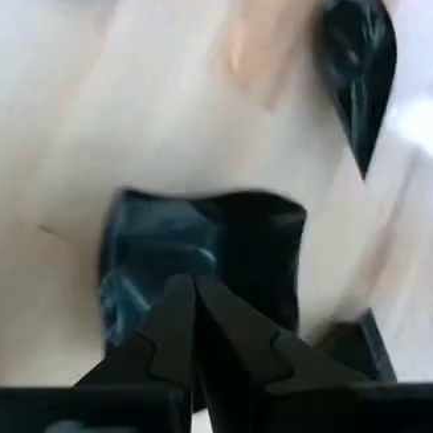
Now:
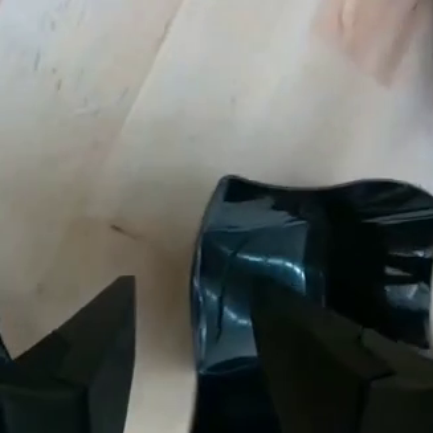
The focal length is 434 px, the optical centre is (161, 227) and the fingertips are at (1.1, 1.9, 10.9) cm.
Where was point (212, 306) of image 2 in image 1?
[128, 297]
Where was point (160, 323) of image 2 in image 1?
[81, 312]
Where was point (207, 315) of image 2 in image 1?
[123, 306]
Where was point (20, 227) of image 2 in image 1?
out of view
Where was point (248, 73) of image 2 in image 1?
[153, 104]
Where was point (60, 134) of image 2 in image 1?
out of view
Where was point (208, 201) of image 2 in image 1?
[108, 208]
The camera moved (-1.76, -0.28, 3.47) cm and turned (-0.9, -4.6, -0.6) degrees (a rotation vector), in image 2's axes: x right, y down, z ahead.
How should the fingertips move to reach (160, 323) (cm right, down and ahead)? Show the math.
Match in image 1: (81, 312)
Lens distortion: small
With the camera's turn undone = (81, 312) rotated by (0.9, 4.6, 0.6) degrees = (116, 303)
Shift in x = 116 − 160 = -44 px
Pixels from centre = 116 − 161 = -45 px
Depth = (focal length × move right − pixels from centre × move ahead) / shift = (434 × (-1.76) − (-45) × 3.47) / (-44) = (-763.84 − (-156.15)) / (-44) = -607.69 / (-44) = 13.8 cm
Right of the camera = (x − centre x) × depth / focal length = (160 − 161) × 13.8 / 434 = 0.0 cm
Down from the camera = (y − centre y) × depth / focal length = (323 − 227) × 13.8 / 434 = 3.1 cm
From the fingertips = (right, down, depth) − fingertips = (0.0, 3.1, 13.8) − (1.1, 1.9, 10.9) = (-1.1, 1.2, 2.9) cm
Between the fingers? no
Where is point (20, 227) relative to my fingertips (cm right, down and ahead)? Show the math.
Match in image 1: out of view, so can't triangulate
Depth by eye ≈ 12.8 cm
Right of the camera = (x − centre x) × depth / focal length = (20 − 161) × 12.8 / 434 = -4.2 cm
Down from the camera = (y − centre y) × depth / focal length = (227 − 227) × 12.8 / 434 = 0.0 cm
From the fingertips = (right, down, depth) − fingertips = (-4.2, 0.0, 12.8) − (1.1, 1.9, 10.9) = (-5.3, -1.9, 1.9) cm
Between the fingers? no
